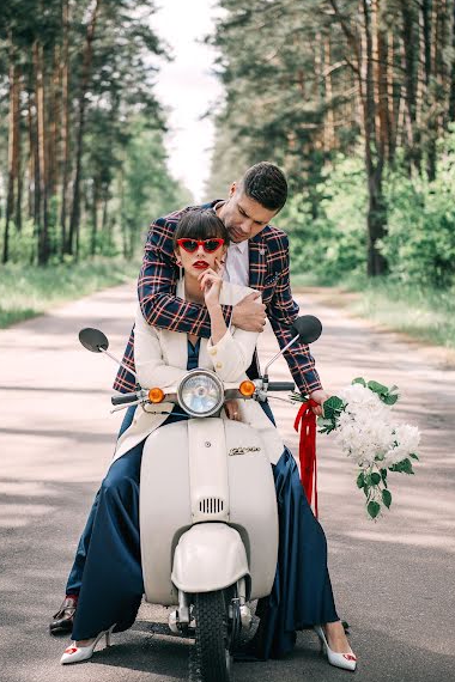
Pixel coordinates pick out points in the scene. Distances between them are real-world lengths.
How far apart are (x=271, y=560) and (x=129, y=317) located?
19.9 m

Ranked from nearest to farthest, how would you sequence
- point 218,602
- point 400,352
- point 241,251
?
1. point 218,602
2. point 241,251
3. point 400,352

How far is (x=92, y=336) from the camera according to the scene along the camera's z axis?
411 cm

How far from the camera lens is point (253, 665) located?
13.6 ft

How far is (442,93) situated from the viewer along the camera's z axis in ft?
83.6

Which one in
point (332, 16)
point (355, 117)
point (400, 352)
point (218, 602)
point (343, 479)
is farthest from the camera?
point (355, 117)

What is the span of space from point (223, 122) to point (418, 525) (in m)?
43.8

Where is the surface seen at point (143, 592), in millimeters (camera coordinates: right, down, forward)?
(-306, 913, 3958)

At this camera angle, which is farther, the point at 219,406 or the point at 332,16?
the point at 332,16

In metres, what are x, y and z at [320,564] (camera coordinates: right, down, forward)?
(0.35, 0.84, 4.09)

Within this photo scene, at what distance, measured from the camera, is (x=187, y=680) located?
13.0 feet

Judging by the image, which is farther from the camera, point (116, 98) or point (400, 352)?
point (116, 98)

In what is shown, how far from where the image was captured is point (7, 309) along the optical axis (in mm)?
22858

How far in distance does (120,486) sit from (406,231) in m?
20.6

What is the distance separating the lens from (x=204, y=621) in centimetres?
351

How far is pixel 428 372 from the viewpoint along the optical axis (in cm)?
1387

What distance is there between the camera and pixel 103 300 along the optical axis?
31.0 metres

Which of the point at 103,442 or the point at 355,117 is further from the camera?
the point at 355,117

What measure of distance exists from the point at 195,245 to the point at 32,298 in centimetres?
2323

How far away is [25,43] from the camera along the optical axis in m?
33.6

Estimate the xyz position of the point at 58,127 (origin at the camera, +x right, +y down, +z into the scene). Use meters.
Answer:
(-7.72, -9.73, 49.86)

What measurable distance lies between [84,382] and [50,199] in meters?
39.2

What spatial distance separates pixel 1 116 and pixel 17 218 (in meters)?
4.65
